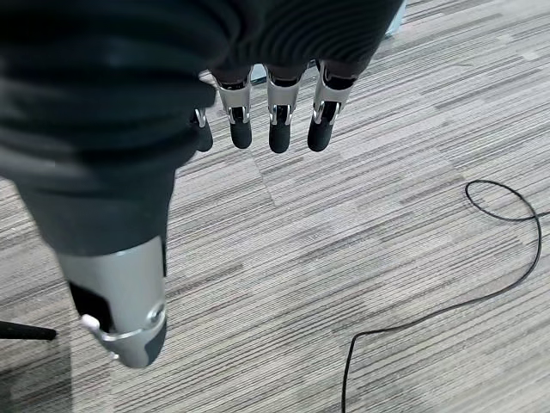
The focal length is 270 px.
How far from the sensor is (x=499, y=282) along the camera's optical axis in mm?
545

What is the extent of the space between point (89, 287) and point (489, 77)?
109.8 centimetres

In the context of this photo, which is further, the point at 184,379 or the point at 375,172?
the point at 375,172

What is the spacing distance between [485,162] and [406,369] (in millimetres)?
533

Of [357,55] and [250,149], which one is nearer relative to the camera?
[357,55]

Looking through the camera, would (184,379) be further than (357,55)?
Yes

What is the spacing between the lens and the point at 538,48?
81.9 cm

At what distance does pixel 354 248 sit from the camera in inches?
24.10

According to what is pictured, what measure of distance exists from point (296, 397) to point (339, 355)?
111mm

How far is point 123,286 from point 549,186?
35.47 inches

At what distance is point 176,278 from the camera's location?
0.635 meters

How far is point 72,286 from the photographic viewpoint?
63mm

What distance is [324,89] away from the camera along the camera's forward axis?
13.6 centimetres

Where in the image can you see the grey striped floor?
[361, 259]

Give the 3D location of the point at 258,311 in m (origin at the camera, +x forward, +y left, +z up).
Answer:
(0.578, 0.008, -0.194)

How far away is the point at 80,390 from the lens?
21.92 inches

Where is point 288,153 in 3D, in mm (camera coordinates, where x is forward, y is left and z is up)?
(753, -73, 184)

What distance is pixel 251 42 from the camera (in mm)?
77
